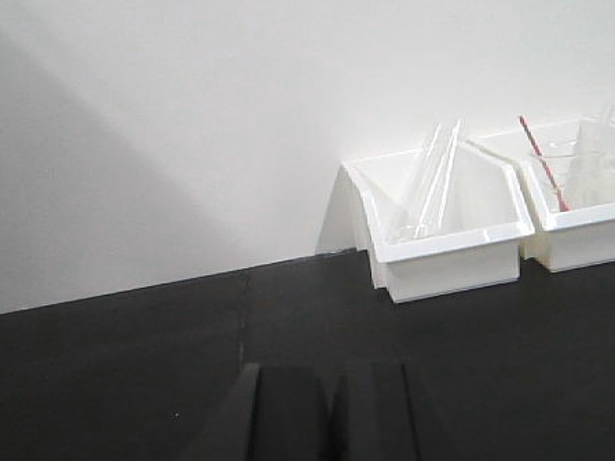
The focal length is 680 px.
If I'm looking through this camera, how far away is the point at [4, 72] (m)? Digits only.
0.778
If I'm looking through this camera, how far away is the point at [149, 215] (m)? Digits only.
0.831
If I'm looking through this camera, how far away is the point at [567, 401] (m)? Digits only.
0.461
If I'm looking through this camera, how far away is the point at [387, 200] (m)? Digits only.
0.830
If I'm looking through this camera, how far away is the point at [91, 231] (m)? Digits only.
0.831
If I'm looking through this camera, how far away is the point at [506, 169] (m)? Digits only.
0.667
